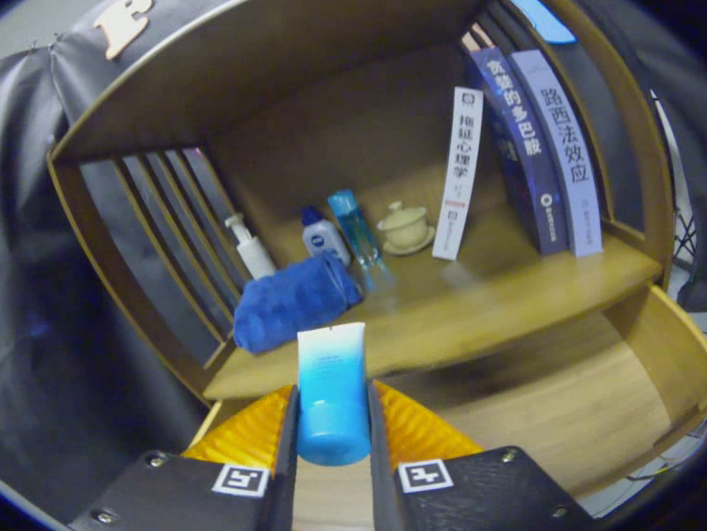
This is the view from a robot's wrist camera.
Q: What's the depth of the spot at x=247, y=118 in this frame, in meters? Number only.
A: 0.485
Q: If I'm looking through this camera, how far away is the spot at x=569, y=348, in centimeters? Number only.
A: 30.2
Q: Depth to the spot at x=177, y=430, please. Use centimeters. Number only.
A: 58.8
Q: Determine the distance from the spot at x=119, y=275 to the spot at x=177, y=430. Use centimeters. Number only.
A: 61.5
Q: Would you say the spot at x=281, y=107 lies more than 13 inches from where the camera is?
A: yes
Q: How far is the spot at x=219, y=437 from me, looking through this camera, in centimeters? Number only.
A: 8.2
